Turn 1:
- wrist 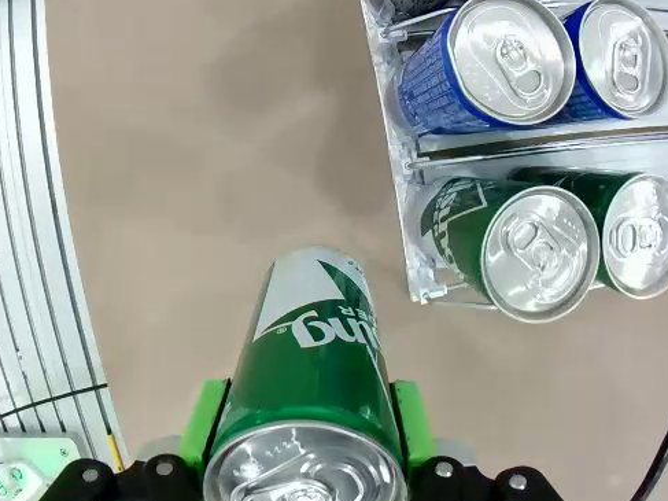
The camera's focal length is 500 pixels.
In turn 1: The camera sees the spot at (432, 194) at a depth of 288 mm.
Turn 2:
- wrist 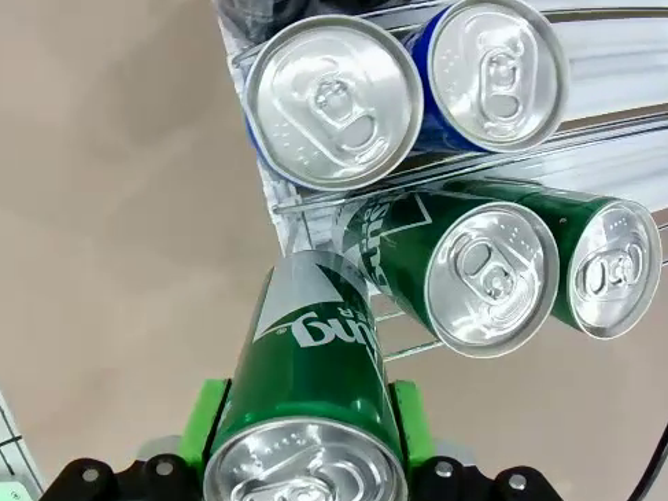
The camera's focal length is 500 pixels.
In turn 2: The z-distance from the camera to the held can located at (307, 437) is 100 mm.
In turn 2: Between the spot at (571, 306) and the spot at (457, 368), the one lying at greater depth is the spot at (457, 368).
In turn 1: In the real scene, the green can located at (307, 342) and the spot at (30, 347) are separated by 464 mm, point to point.
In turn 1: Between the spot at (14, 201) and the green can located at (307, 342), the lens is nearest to the green can located at (307, 342).
